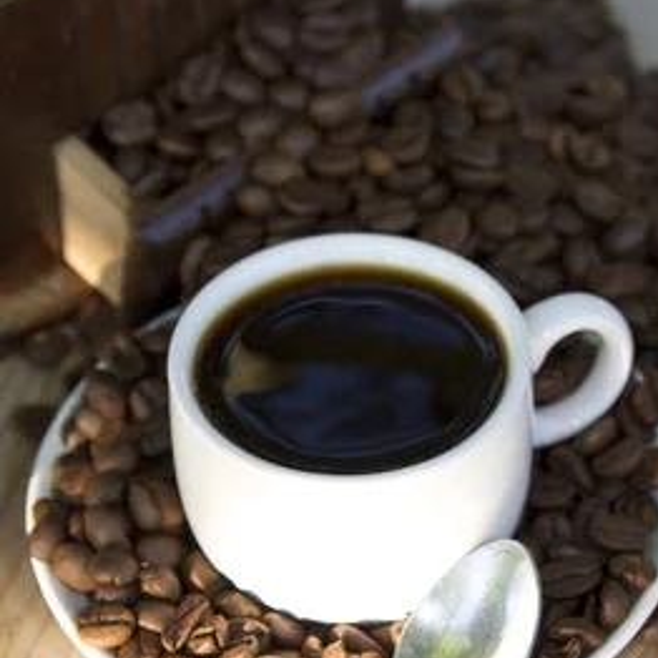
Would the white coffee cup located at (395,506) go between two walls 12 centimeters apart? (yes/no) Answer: Yes.
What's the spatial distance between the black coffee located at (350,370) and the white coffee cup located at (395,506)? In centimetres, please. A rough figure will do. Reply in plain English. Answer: The vector from the black coffee located at (350,370) to the white coffee cup located at (395,506) has a length of 3 centimeters.
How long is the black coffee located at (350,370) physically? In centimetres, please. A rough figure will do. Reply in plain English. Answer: The true length of the black coffee located at (350,370), not its pixel size, is 5 centimeters.
